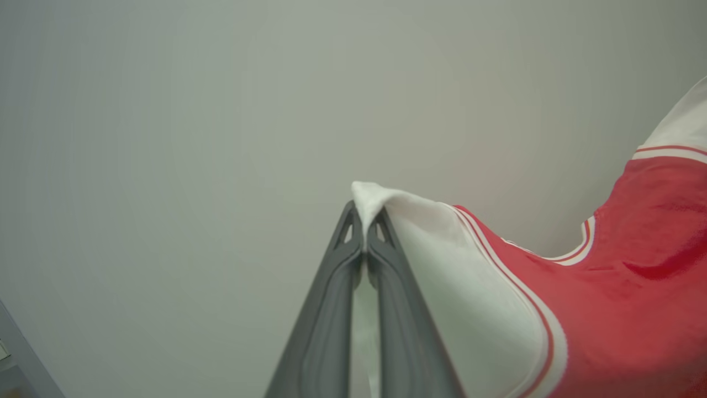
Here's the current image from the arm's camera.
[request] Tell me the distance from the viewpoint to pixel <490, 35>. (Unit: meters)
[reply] 0.356m
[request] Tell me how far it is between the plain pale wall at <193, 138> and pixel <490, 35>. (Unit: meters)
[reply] 0.412m
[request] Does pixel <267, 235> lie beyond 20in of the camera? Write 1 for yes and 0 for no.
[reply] 0
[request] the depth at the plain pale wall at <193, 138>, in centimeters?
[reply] 33.3cm
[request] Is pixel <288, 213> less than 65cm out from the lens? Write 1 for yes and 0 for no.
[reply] 1
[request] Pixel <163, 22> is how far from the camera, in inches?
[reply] 12.2in
